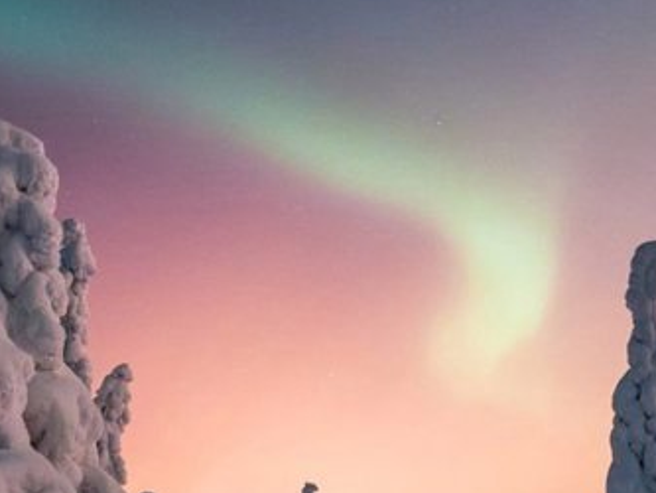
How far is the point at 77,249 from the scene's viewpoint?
17.3 m

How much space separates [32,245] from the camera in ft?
24.0

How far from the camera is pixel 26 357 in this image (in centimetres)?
644

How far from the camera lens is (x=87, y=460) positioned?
7.28 meters

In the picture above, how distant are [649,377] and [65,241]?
494 inches

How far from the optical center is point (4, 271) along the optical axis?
722 centimetres

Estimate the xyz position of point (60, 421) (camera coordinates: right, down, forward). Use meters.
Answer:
(-2.29, 1.51, 6.87)

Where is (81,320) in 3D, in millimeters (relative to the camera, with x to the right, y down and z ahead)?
(-4963, 1524, 16217)

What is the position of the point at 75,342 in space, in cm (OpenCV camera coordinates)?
(-500, 193, 1594)

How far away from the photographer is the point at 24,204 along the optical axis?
7378 mm

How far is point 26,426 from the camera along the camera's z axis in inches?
266

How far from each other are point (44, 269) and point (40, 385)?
110 centimetres

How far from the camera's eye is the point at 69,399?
23.0 ft

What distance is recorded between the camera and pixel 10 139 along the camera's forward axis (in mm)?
7631
